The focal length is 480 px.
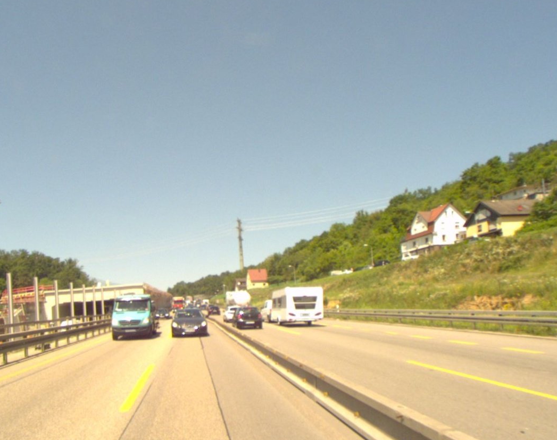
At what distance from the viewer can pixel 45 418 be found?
21.8 ft

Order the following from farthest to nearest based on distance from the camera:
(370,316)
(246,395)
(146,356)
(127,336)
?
1. (370,316)
2. (127,336)
3. (146,356)
4. (246,395)

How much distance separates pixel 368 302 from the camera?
1946 inches

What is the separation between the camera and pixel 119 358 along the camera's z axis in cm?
1484

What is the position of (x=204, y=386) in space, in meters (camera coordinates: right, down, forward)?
(-1.54, 3.39, 9.44)

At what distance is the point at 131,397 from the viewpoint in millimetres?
8185

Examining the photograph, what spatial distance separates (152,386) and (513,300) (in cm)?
2657

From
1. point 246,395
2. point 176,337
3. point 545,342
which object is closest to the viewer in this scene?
point 246,395

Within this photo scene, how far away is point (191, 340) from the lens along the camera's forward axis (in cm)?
2182

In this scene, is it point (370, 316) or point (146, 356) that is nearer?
point (146, 356)

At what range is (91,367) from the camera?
12.7m

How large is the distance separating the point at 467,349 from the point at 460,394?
7979 mm

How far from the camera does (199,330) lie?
2389cm

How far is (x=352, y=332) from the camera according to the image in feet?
82.0

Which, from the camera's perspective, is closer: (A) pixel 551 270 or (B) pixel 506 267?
(A) pixel 551 270

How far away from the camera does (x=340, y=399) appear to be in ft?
20.0

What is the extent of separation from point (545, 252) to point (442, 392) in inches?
1987

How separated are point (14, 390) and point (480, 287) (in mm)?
31534

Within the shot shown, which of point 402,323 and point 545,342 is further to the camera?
point 402,323

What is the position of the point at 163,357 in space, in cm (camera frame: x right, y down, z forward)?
(-383, 444, 1495)

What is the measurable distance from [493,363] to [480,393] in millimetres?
4514

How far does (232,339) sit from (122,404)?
13586 mm

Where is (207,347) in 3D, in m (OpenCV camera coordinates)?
(-2.84, 4.94, 18.21)
